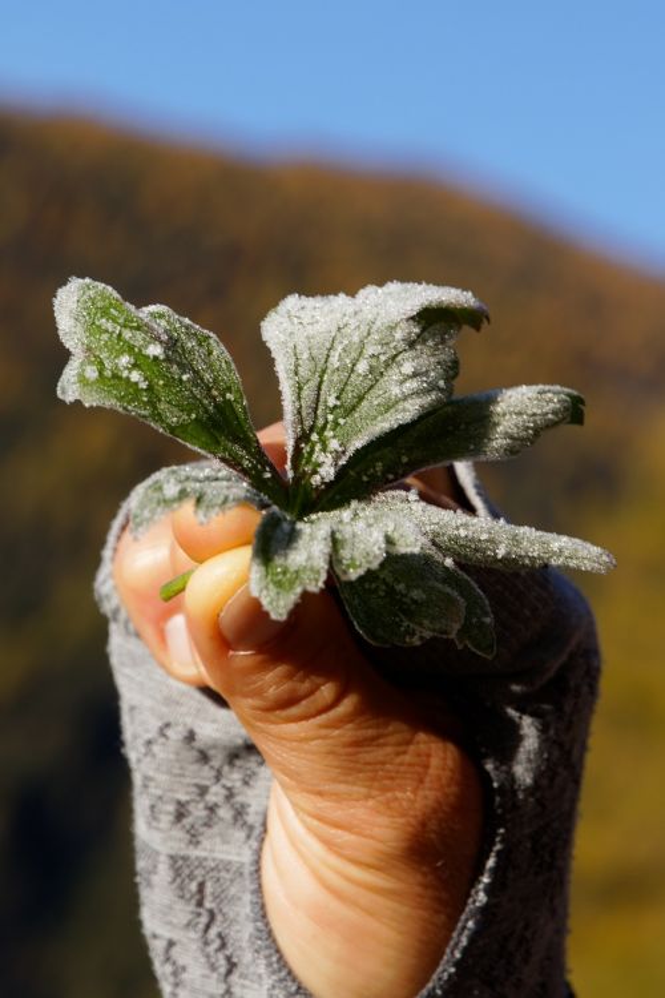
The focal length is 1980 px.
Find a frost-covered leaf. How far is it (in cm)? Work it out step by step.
Position in the image: (456, 435)
Edge pixels: (321, 497), (579, 395)
Span in the image = √((579 − 321)² + (497 − 395)²) = 277 px
True span ≈ 5.8 cm
Distance = focal length × true span / span in the image = 1980 × 5.8 / 277 = 41.5 cm
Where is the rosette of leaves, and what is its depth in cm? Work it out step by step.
Position in the image: (330, 446)
Edge pixels: (59, 318), (605, 570)
Span in the image = √((605 − 59)² + (570 − 318)²) = 601 px
True span ≈ 12.4 cm
Distance = focal length × true span / span in the image = 1980 × 12.4 / 601 = 40.9 cm
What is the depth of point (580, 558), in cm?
39.6
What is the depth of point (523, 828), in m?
0.520
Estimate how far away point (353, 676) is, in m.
0.473
